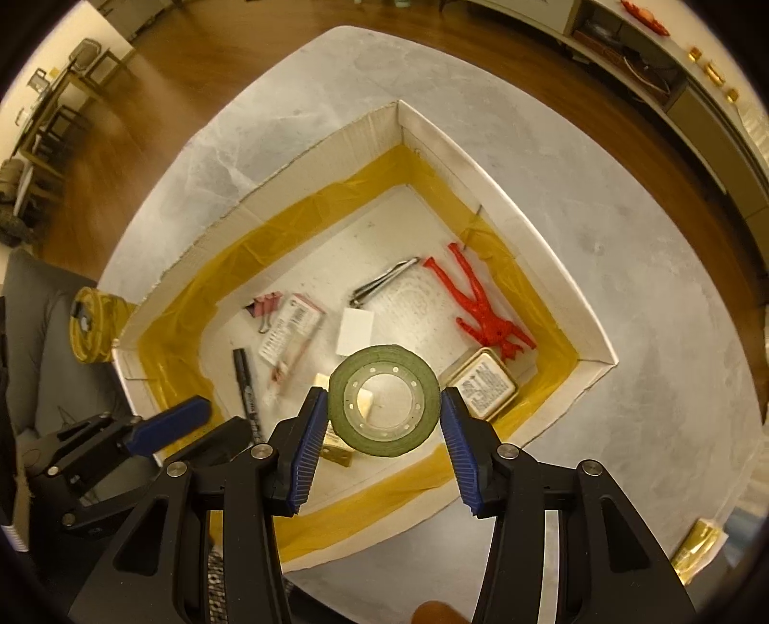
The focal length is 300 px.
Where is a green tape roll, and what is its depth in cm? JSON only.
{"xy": [393, 440], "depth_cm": 11.0}
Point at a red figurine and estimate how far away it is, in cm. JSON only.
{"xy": [495, 330], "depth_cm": 24.3}
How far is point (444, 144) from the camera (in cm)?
15.9
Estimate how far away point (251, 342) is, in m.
0.284
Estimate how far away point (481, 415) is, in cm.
20.2
